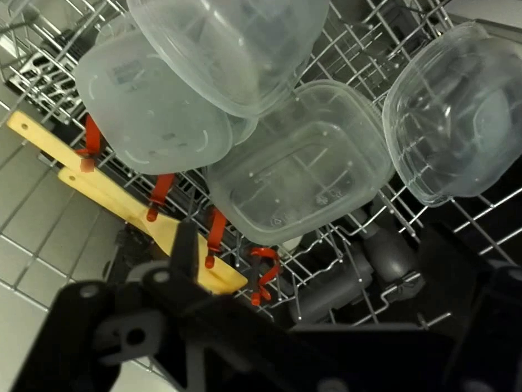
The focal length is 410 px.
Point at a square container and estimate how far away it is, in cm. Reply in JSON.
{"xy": [306, 172], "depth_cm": 42.0}
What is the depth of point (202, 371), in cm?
9.8
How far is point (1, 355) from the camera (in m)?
0.47
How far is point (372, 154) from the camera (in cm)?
41.6
